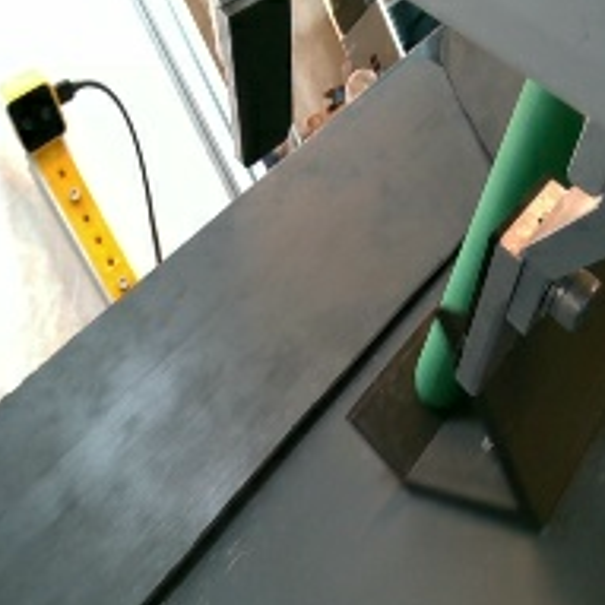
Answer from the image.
Prompt: Between pixel (x=261, y=555) and pixel (x=23, y=565), which is further from where the shot was taken?
Response: Pixel (x=23, y=565).

Prompt: Work out how far pixel (x=403, y=204) is from the camera's viewpoint.
Response: 50.1 cm.

Prompt: Depth check: which is nearer the camera, pixel (x=378, y=419) or pixel (x=571, y=578)?
Response: Pixel (x=571, y=578).

Prompt: Checking: how far is pixel (x=261, y=555) from pixel (x=571, y=578)?
Response: 18.6 cm.

Prompt: farther from camera: pixel (x=388, y=4) or pixel (x=226, y=362)?
Response: Pixel (x=388, y=4).

